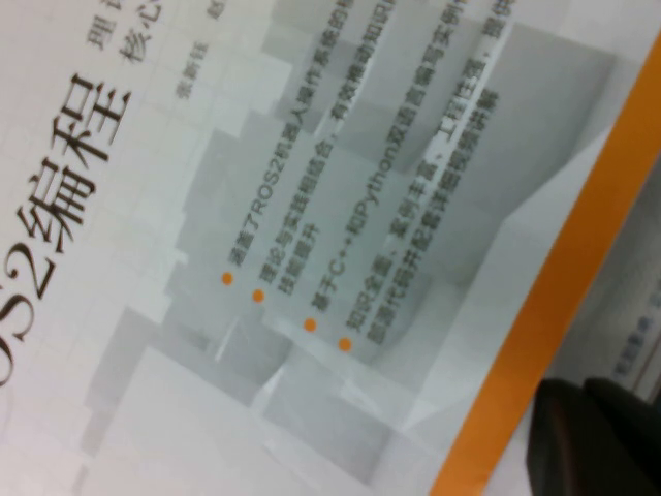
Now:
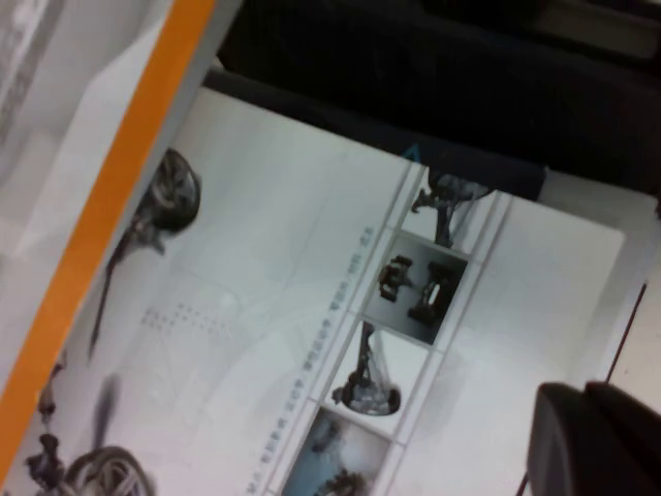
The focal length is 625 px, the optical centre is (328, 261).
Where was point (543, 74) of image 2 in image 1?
out of view
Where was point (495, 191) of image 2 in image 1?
out of view
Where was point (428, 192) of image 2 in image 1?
out of view
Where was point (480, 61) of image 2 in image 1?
out of view
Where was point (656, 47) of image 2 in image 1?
out of view
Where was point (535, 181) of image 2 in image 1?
out of view
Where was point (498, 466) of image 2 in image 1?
out of view
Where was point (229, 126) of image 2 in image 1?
out of view
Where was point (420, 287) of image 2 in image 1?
out of view
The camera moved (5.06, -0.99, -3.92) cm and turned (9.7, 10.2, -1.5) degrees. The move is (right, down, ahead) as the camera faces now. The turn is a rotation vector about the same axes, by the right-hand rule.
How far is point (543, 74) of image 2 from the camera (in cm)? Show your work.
Same point in image 1: out of view, so can't triangulate
Depth by eye ≈ 16.4 cm
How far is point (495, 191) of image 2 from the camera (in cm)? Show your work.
Same point in image 1: out of view, so can't triangulate
Depth by eye ≈ 16.5 cm
